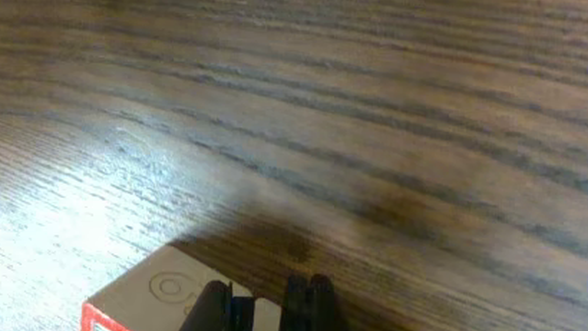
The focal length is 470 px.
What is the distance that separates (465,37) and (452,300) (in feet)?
0.174

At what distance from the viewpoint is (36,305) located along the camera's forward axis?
0.168 metres

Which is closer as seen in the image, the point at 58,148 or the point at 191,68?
the point at 191,68

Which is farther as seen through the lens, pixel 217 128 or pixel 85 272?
pixel 85 272

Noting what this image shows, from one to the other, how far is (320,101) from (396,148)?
18mm

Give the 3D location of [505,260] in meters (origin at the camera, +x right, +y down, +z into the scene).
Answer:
(0.040, 0.018, 0.095)

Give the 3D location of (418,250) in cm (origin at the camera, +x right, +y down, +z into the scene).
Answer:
(2.5, 1.7, 10.1)

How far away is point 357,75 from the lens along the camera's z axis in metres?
0.094

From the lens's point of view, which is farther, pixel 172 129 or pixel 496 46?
pixel 172 129

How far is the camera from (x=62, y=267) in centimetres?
15.5

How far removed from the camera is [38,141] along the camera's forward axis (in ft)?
0.458

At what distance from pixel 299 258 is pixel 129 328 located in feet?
0.137

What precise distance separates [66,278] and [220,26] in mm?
108

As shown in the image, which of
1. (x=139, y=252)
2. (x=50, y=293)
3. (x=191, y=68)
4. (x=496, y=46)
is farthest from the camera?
(x=50, y=293)

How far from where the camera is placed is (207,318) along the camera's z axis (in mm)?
73

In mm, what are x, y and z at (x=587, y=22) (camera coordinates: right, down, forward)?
(46, -23, 78)

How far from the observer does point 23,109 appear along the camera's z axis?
0.453 feet

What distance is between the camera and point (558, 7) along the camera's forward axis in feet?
0.258

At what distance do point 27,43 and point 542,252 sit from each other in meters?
0.140

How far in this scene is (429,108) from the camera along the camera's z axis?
9.1cm

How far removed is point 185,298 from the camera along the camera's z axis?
114 millimetres

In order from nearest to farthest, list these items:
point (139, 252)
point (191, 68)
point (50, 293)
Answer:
point (191, 68)
point (139, 252)
point (50, 293)
